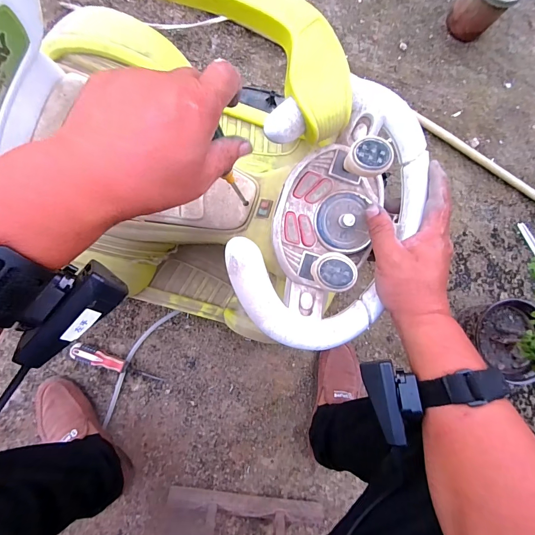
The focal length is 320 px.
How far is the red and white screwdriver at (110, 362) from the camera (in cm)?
67.6
